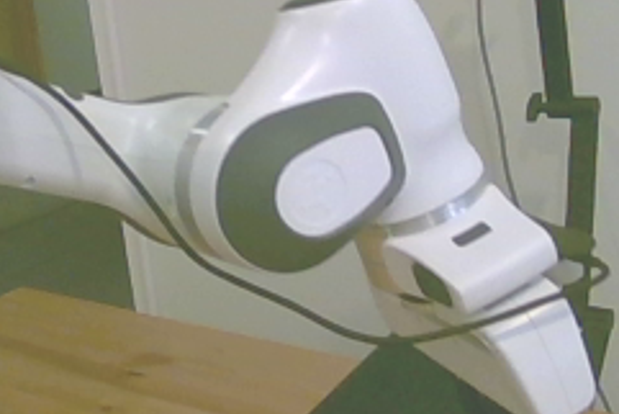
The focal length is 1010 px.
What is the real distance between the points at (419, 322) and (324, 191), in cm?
18.6
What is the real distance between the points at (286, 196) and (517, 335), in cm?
14.7
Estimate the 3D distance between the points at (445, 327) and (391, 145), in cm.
14.8
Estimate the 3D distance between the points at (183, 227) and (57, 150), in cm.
8.5
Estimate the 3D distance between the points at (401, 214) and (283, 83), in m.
0.105
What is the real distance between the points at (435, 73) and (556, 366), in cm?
17.0
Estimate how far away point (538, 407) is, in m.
0.541
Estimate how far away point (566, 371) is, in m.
0.540
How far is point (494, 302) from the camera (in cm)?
53.7
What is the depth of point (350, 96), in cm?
53.8
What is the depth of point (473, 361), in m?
0.602
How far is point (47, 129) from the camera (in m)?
0.579
